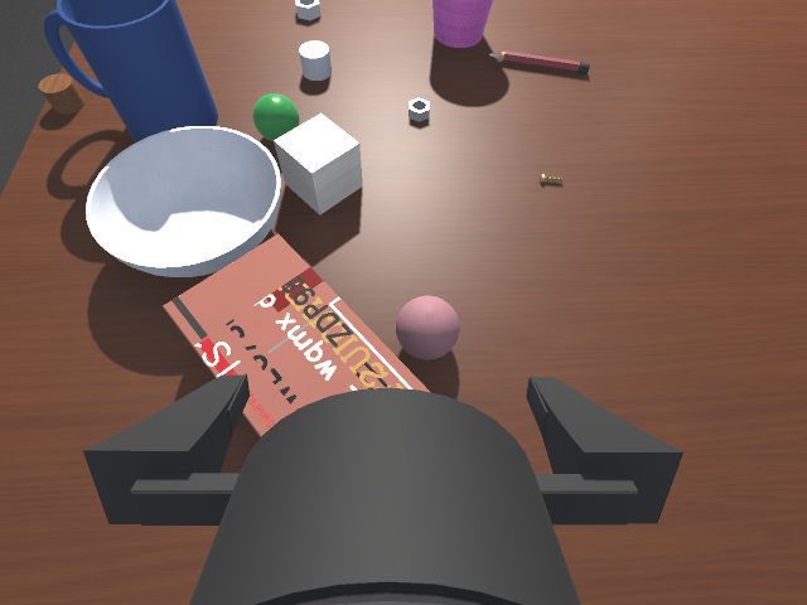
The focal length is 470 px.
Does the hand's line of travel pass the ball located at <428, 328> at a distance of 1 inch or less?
No
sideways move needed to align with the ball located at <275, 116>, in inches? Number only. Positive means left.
3.8
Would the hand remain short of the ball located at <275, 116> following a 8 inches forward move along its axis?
Yes
